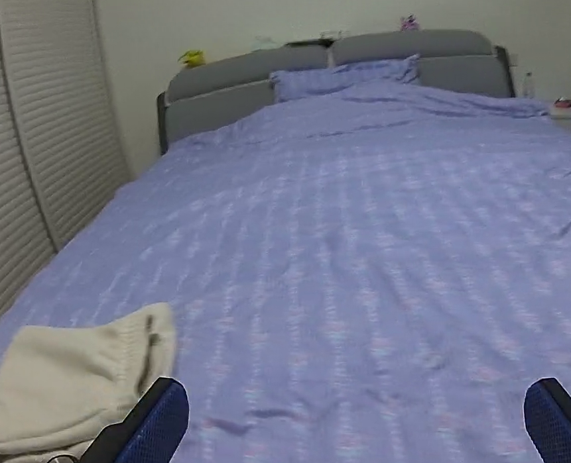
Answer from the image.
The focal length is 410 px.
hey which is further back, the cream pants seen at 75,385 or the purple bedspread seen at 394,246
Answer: the purple bedspread
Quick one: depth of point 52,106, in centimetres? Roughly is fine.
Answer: roughly 165 centimetres
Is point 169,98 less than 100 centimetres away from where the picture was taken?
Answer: no
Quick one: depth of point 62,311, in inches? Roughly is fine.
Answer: roughly 28 inches
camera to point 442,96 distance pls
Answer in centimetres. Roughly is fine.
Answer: roughly 161 centimetres
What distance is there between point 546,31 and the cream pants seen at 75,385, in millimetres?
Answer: roughly 2750 millimetres
